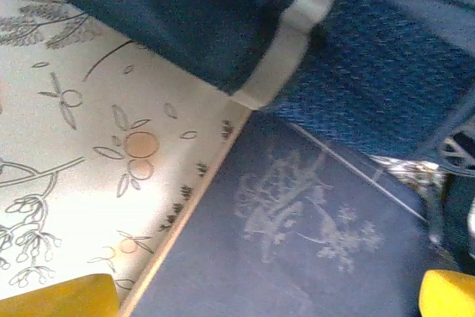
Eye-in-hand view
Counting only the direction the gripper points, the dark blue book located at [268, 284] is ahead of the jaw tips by 4.4 cm.
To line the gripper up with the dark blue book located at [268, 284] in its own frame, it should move 0.1 cm right and 4.4 cm down.
